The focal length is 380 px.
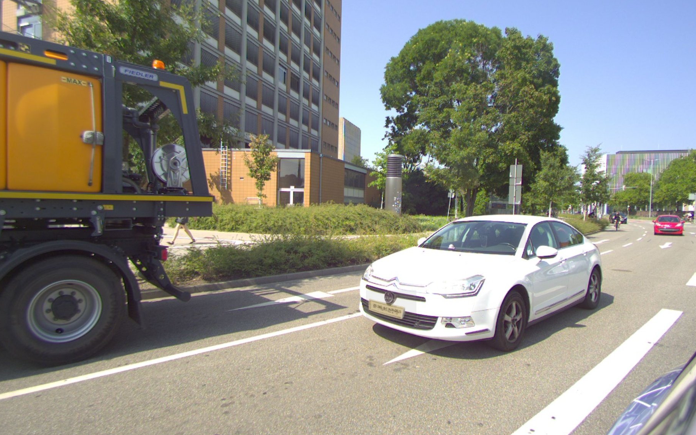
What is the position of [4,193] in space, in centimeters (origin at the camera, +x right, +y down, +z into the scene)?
(-311, -21, 338)

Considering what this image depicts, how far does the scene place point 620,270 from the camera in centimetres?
998

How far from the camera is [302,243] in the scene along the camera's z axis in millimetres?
9663

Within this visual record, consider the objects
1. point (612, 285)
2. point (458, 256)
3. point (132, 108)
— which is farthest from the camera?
point (612, 285)

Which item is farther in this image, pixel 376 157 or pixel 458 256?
pixel 376 157

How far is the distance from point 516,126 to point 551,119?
2.75 metres

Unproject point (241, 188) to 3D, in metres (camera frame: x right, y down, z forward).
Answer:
(-7.70, -2.06, 27.35)

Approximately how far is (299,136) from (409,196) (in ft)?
60.4

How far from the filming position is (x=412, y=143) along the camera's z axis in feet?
136

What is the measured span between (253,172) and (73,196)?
1717cm

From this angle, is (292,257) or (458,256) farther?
(292,257)

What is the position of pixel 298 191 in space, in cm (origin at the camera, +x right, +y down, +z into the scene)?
(-407, -199, 3072)

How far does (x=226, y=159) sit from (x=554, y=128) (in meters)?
27.0

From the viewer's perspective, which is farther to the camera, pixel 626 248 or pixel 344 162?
pixel 344 162

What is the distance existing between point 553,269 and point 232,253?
6230 mm

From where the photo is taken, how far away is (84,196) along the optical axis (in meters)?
3.77

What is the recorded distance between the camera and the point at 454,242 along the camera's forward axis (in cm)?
519

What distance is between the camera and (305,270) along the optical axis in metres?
8.68

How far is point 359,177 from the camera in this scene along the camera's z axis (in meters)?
36.1

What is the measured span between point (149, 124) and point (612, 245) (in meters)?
19.2

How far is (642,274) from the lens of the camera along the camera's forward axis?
29.9 ft

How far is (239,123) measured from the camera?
25.5ft

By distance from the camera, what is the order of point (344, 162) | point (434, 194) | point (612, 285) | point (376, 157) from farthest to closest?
point (434, 194) > point (344, 162) > point (376, 157) > point (612, 285)
